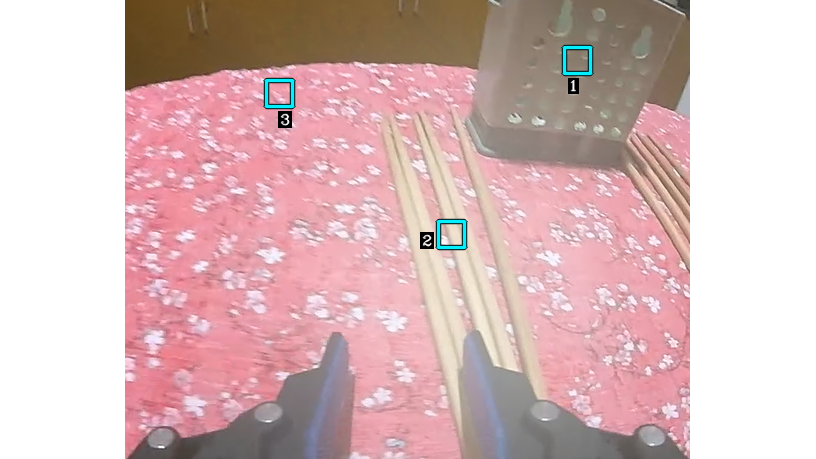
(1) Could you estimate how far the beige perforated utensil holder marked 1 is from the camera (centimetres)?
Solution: 20.4 cm
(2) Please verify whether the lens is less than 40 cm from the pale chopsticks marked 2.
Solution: yep
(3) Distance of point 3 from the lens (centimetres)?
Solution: 30.4 cm
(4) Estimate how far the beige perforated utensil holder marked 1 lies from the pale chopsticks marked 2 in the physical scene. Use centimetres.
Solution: 14.4 cm
